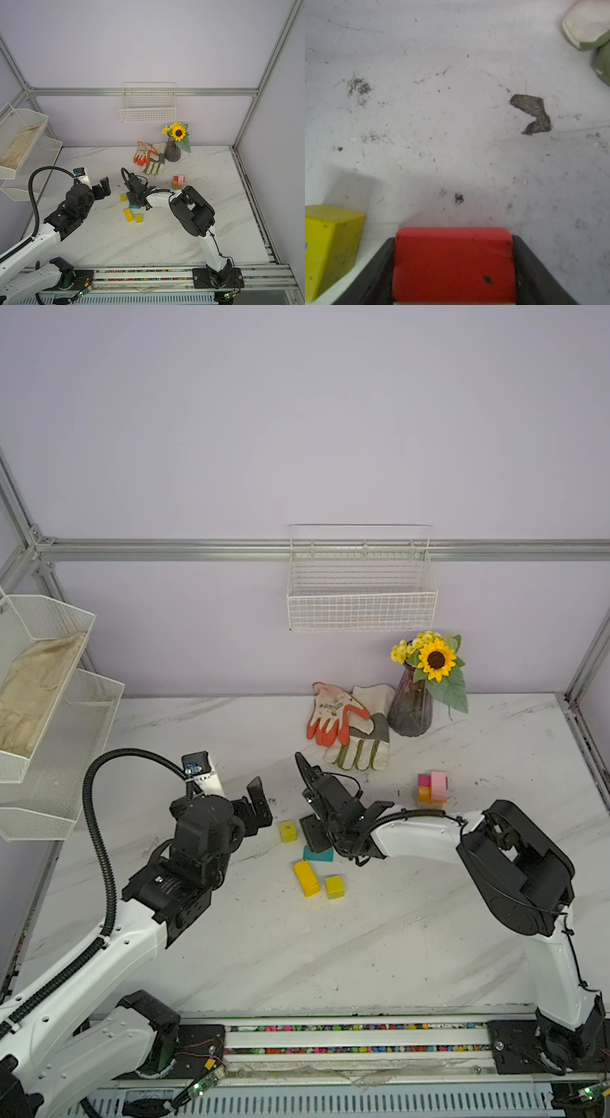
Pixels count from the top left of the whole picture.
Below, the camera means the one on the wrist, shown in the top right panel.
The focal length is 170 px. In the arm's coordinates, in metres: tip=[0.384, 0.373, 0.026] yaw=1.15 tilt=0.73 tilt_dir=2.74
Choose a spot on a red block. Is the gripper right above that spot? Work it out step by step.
Red block: pixel (454, 263)
Going straight down, the gripper lands at: (450, 245)
Gap right in the picture: about 0.002 m
Gap up in the picture: about -0.005 m
Picture right, in the arm's axes = (cos(yaw), sin(yaw)) = (cos(1.15), sin(1.15)) = (0.408, 0.913)
Picture up, in the arm's axes = (-sin(yaw), cos(yaw)) = (-0.913, 0.408)
Move = gap right * picture right + gap up * picture up = 0.002 * (0.408, 0.913) + (-0.005) * (-0.913, 0.408) = (0.005, 0.000) m
Goal = tip + move = (0.384, 0.373) + (0.005, 0.000) = (0.389, 0.373) m
Length of the move = sqrt(0.005^2 + 0.000^2) = 0.005 m
Lined up (within 0.02 m)? 0.005 < 0.02, so yes
